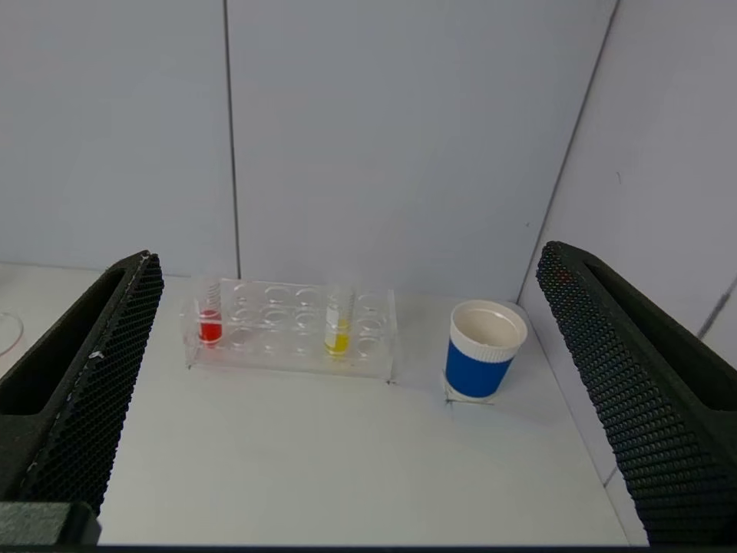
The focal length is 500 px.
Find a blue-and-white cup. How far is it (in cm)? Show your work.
Position in the image: (487, 323)
Endpoints: (480, 399), (492, 301)
Span in pixels = √((492 − 480)² + (399 − 301)²) = 99 px
Actual span ≈ 10.6 cm
Distance from the camera = focal length × actual span / span in pixels = 500 × 10.6 / 99 = 53.5 cm
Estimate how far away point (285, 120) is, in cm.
58.3
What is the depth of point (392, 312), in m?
0.646
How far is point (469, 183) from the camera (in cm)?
61.5
